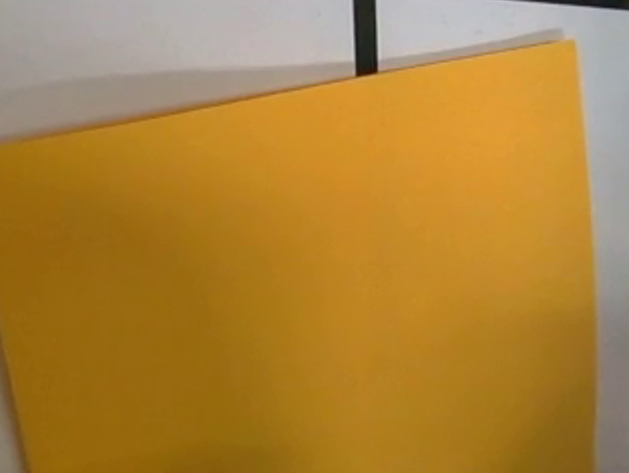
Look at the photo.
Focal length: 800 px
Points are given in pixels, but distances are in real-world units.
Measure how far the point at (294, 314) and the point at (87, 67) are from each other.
3.9 cm
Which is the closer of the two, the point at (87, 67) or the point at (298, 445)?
I'd say the point at (87, 67).
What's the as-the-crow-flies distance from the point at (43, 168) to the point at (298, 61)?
About 3.5 cm.
